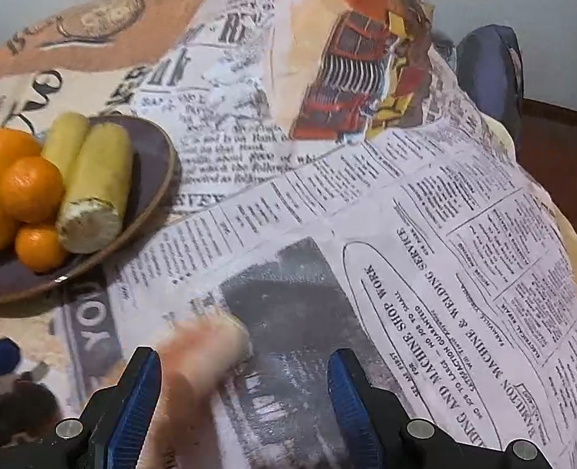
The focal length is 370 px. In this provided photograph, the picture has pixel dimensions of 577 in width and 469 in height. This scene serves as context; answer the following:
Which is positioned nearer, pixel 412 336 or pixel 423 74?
pixel 412 336

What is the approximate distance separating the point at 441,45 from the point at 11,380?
65.1cm

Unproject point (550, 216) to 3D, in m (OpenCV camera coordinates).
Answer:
(0.191, -0.018, 0.222)

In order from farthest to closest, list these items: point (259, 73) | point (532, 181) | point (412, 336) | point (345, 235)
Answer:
point (259, 73)
point (532, 181)
point (345, 235)
point (412, 336)

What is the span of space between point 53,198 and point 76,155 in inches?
2.80

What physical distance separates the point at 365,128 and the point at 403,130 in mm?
30

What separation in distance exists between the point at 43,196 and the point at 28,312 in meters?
0.07

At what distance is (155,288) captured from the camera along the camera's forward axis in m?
0.18

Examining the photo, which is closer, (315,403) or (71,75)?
(315,403)

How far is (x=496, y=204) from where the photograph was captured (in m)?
0.22

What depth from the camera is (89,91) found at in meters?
0.34

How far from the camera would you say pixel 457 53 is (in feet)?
3.59

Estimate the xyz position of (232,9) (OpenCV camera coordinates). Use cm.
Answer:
(-5.9, -27.3, 39.0)

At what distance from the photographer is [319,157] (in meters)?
0.24

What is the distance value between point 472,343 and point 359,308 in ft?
0.20

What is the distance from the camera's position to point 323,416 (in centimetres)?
14.3

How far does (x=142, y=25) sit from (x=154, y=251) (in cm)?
39.0

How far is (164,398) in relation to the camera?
0.448 ft

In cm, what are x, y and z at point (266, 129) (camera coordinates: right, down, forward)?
(-1.5, -7.7, 26.5)

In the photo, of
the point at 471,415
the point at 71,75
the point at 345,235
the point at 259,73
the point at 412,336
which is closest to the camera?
the point at 471,415

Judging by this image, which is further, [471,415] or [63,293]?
[63,293]

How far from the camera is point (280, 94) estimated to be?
292 millimetres

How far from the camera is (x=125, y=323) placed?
17.1 cm
